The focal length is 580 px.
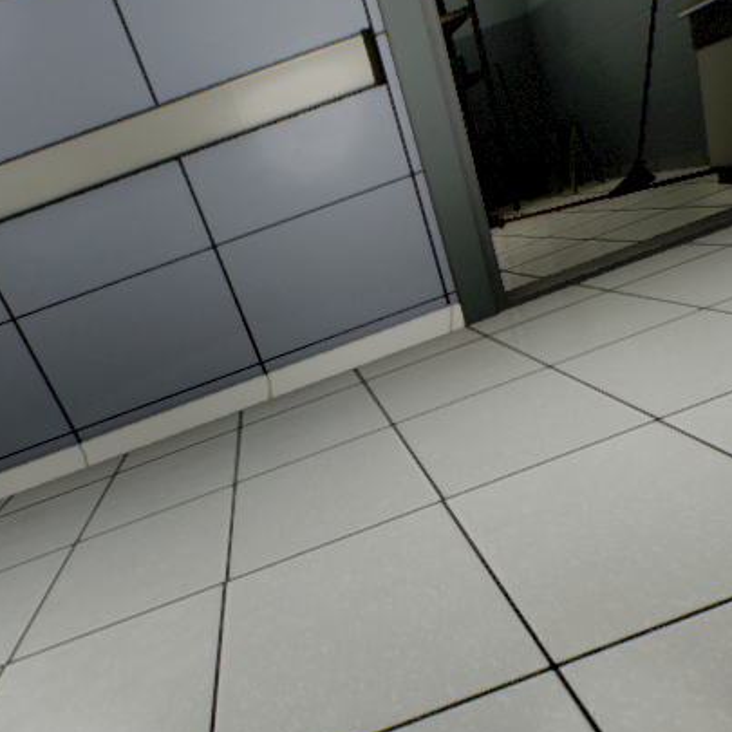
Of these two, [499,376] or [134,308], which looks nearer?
[499,376]

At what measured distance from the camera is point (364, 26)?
7.12 feet

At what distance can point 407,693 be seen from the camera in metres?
0.79

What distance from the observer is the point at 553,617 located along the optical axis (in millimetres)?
851

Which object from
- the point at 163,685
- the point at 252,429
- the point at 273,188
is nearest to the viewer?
the point at 163,685

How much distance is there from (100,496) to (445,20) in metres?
4.79

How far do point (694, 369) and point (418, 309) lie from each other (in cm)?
117

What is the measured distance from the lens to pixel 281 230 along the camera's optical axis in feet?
7.45

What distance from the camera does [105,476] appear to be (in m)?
2.12

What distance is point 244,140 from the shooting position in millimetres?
2176

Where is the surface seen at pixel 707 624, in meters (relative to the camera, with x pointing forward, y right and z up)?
(0.77, 0.45, -0.34)

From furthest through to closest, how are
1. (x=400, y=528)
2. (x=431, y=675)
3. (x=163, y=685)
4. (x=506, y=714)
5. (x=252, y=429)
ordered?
(x=252, y=429)
(x=400, y=528)
(x=163, y=685)
(x=431, y=675)
(x=506, y=714)

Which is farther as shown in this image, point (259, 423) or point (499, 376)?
point (259, 423)

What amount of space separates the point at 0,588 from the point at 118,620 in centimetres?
58

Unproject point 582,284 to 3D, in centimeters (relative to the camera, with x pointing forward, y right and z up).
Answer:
(249, 89, 33)

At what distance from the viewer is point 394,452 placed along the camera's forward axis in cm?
154

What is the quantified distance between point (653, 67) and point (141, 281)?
419cm

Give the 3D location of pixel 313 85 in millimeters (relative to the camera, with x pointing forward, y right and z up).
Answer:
(2127, -195, 983)

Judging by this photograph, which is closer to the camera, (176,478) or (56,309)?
(176,478)

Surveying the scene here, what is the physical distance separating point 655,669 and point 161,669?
0.80 metres

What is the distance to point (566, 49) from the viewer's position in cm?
548

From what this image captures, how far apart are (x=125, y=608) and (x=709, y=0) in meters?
3.71

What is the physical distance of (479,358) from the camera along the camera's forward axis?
6.67ft
